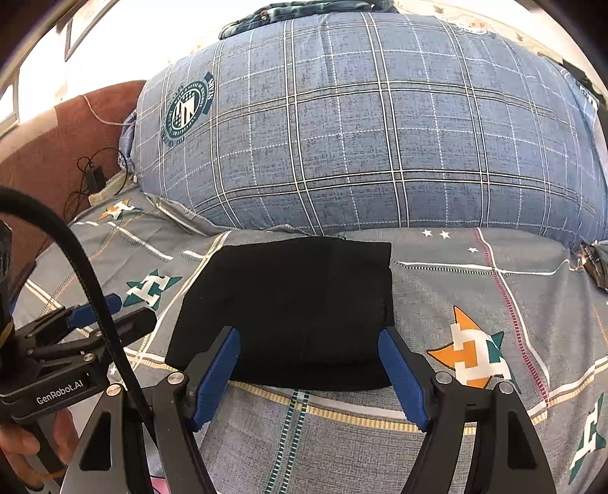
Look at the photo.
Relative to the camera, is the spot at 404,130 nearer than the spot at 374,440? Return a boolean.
false
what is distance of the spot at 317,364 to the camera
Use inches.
approx. 6.5 inches
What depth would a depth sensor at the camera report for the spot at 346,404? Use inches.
approx. 6.7 inches
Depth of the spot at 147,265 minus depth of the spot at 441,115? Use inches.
approx. 3.9 inches
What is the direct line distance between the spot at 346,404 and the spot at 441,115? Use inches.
approx. 16.4 inches
